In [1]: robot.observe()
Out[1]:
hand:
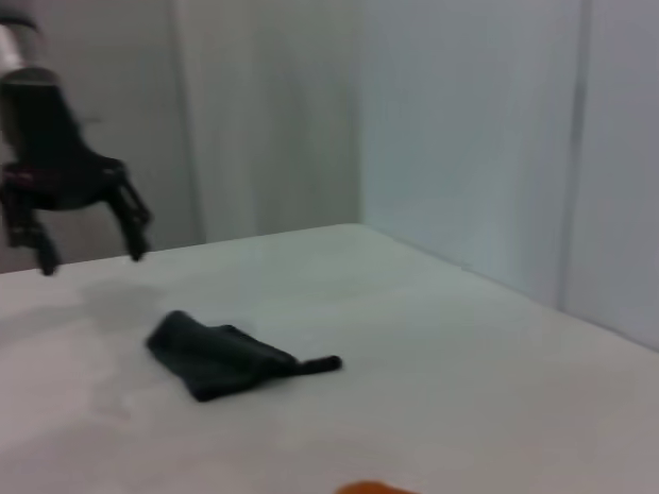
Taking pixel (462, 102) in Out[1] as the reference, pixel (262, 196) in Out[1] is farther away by 928 mm.
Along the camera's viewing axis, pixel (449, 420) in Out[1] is 469 mm out.
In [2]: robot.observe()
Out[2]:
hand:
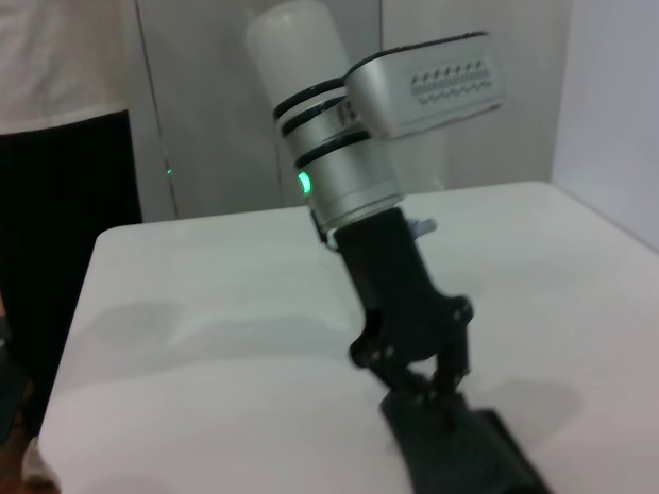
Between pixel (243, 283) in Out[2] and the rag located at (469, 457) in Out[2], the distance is 355 mm.
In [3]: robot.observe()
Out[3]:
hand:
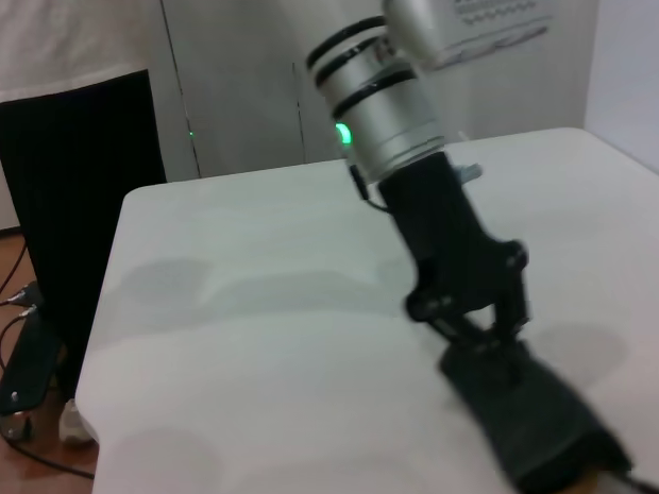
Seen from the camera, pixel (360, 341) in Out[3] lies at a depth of 497 mm.
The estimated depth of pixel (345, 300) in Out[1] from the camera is 690 mm.
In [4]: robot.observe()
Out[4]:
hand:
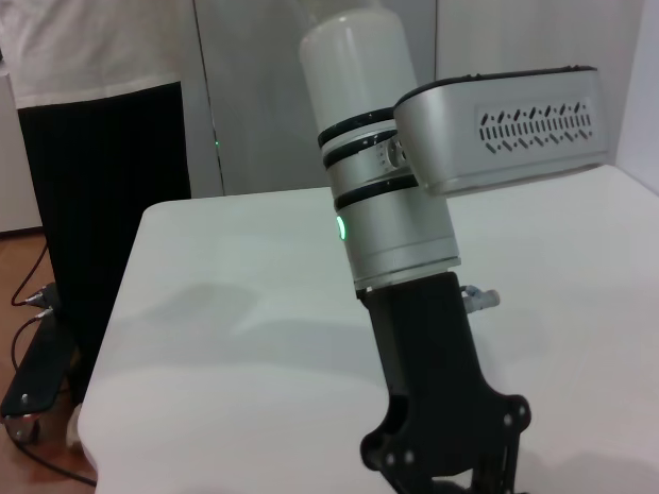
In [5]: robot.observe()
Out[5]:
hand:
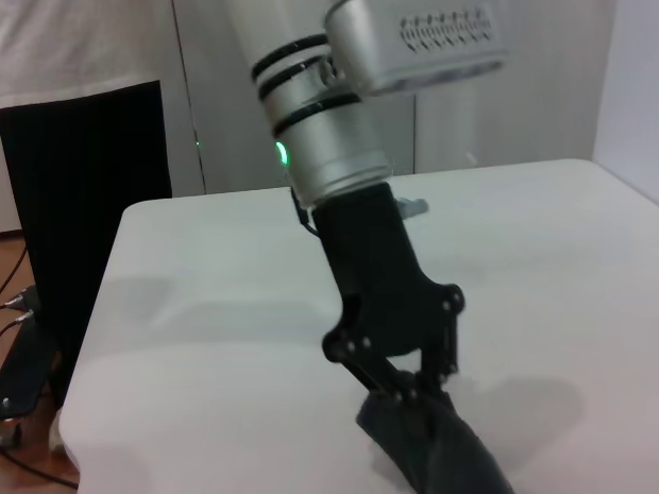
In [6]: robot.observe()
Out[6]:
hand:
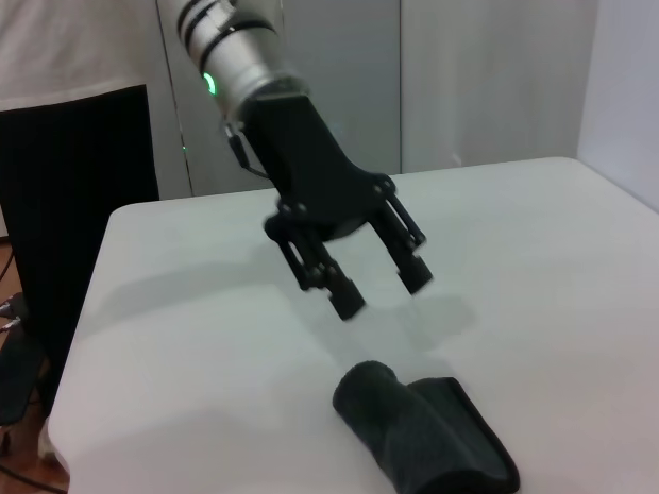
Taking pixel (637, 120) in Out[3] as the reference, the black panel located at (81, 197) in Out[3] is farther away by 494 mm.
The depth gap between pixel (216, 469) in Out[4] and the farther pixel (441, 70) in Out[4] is 1448 mm.
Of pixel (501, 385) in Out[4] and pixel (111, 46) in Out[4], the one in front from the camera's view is pixel (501, 385) in Out[4].
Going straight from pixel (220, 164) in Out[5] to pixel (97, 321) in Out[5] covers 1536 mm.
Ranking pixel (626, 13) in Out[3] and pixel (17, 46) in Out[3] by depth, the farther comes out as pixel (17, 46) in Out[3].
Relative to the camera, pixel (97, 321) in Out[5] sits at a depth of 556 mm.
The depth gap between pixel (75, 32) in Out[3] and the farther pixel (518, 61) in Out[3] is 252 mm.
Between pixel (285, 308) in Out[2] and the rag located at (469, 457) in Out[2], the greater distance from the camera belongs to pixel (285, 308) in Out[2].
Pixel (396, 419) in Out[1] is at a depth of 472 mm.
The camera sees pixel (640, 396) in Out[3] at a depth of 425 mm.
